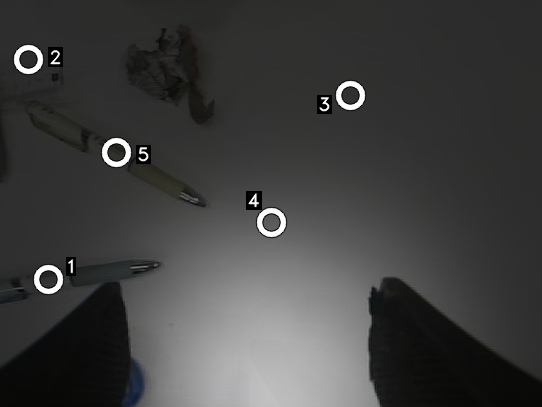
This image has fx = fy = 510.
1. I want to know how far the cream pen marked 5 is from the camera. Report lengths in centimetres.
32.0
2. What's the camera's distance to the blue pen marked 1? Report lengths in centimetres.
31.5
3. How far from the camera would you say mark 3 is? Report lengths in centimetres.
31.8
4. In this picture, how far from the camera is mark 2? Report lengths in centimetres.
32.7
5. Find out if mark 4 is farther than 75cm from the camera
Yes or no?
no
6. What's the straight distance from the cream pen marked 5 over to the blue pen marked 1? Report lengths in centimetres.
9.0
